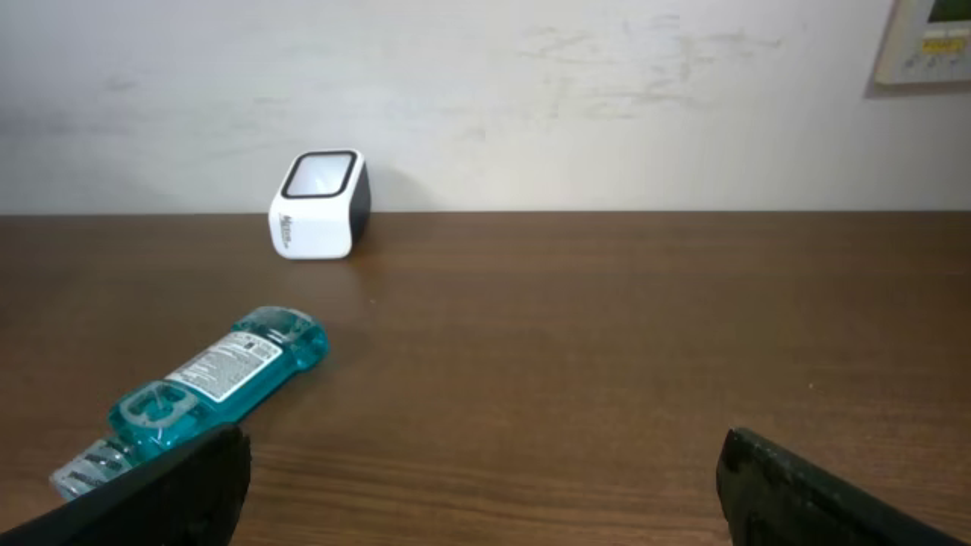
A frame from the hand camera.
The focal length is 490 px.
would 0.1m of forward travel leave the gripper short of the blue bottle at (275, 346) Yep
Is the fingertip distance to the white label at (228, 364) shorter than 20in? Yep
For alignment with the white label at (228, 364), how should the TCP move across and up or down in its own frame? Left: 0.174m and down: 0.126m
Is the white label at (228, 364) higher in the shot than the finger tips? Yep
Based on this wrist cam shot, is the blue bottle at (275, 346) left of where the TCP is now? Yep
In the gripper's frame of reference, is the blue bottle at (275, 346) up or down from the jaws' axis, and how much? Down: 0.126m
